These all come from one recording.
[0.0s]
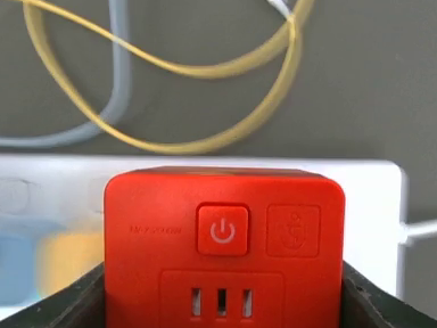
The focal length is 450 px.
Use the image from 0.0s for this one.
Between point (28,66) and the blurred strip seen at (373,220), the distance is 0.18 meters.
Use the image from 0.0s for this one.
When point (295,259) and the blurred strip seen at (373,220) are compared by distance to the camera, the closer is point (295,259).
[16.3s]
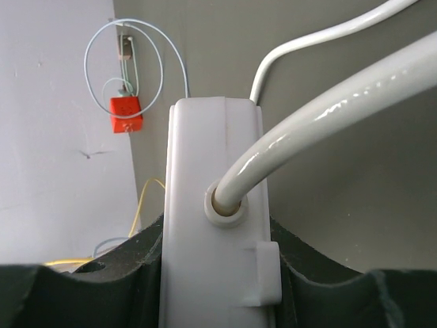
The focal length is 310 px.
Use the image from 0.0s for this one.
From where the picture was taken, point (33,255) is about 0.16 meters away.
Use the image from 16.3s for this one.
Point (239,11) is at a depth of 0.27 meters.
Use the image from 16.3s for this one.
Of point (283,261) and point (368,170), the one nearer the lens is point (283,261).
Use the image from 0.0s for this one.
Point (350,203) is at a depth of 0.19 meters.
